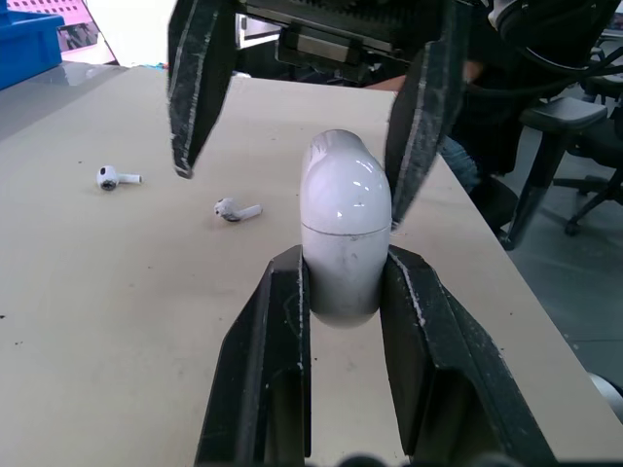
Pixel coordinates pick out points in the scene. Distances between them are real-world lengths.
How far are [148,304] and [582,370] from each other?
204 mm

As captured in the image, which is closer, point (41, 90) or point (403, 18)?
point (403, 18)

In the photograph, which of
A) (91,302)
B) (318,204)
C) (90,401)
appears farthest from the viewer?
(91,302)

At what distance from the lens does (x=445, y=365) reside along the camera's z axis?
0.060m

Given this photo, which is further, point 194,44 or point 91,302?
point 91,302

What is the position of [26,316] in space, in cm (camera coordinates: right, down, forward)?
(-12.8, 3.7, 16.9)

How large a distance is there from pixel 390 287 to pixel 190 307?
0.424 ft

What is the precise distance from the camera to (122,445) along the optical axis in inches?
5.08

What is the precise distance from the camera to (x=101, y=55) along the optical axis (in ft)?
3.356

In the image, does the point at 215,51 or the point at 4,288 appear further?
the point at 4,288

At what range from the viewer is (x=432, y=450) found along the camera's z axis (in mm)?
66

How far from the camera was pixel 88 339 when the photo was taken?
16.3 cm

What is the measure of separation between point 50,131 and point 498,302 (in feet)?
1.258

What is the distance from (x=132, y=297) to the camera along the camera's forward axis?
18.5 centimetres

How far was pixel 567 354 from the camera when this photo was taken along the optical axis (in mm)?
180

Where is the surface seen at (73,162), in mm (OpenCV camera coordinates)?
(-185, -54, 292)

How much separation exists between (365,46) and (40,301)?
181 millimetres

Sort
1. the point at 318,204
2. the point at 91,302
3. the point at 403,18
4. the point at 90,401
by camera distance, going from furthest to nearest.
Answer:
the point at 91,302 > the point at 90,401 > the point at 403,18 > the point at 318,204

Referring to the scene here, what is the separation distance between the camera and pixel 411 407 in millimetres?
66

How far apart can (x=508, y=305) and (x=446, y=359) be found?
170 millimetres

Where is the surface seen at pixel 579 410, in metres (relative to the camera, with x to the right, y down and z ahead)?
(0.110, 0.073, 0.157)

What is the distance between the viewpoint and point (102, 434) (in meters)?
0.131

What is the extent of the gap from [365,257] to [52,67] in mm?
608
